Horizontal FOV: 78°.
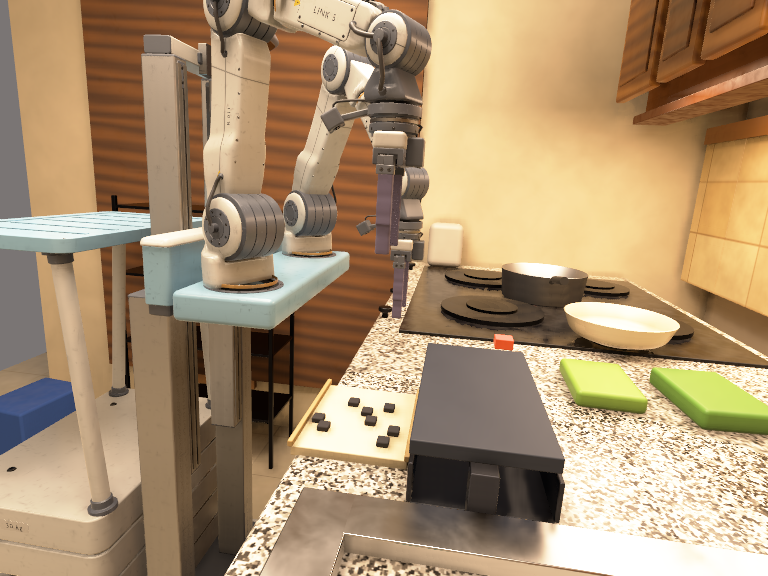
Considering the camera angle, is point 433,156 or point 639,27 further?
point 433,156

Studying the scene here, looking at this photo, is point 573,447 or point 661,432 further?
point 661,432

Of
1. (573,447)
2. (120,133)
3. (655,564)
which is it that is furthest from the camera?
(120,133)

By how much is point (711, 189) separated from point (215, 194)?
72.56 inches

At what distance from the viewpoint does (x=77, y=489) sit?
38.06 inches

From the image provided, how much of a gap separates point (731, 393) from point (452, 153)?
4.899ft

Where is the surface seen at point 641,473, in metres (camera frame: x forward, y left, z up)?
(0.604, -0.329, -0.237)

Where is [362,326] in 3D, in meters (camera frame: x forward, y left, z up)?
(2.231, 0.101, -0.182)

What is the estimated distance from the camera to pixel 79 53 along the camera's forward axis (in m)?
2.192

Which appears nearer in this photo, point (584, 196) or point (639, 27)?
point (639, 27)

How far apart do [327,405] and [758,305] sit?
4.788ft

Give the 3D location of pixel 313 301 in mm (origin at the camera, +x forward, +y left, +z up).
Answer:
(2242, 334, -64)

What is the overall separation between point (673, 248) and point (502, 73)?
1023 millimetres

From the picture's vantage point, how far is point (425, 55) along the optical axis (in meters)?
0.585

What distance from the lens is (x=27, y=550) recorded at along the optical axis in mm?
920

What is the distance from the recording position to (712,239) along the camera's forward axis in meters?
1.755

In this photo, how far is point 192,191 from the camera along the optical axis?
7.269ft

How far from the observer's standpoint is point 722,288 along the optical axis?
166.4cm

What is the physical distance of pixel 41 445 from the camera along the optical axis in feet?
3.641

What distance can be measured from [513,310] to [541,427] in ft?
2.431

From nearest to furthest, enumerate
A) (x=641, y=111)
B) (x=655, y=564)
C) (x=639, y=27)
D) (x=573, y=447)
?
(x=655, y=564) → (x=573, y=447) → (x=639, y=27) → (x=641, y=111)

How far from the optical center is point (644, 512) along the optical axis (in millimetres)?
531

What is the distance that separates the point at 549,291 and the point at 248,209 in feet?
3.127
